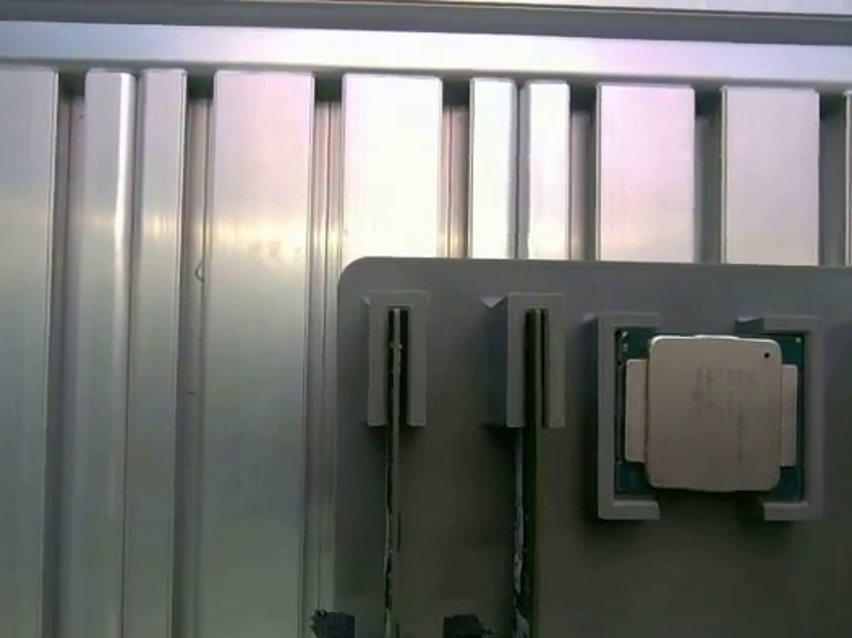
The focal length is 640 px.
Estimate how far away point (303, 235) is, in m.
0.197
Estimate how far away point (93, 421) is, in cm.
19.5
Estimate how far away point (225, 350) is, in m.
0.195
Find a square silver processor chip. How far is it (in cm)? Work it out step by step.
Position in the image: (713, 387)
Edge pixels: (712, 491), (716, 337)
Span in the image = sqrt((716 - 712)^2 + (491 - 337)^2) = 154 px
Physical span ≈ 4.3 cm
Distance from the camera = focal length * physical span / span in the image = 640 * 4.3 / 154 = 17.9 cm
